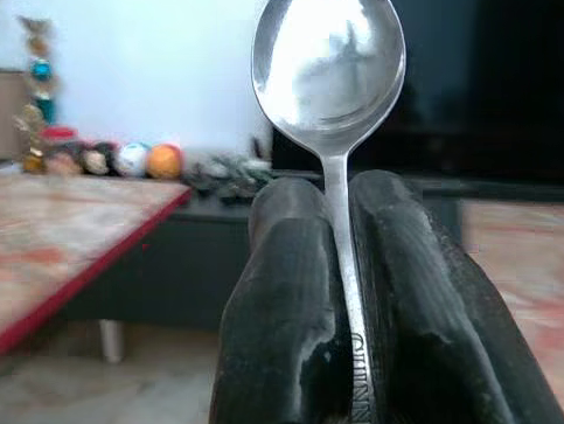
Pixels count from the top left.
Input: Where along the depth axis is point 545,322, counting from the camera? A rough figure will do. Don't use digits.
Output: forty-four centimetres
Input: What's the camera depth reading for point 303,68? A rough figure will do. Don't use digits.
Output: twelve centimetres
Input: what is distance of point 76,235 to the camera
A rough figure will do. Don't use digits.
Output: sixty-one centimetres
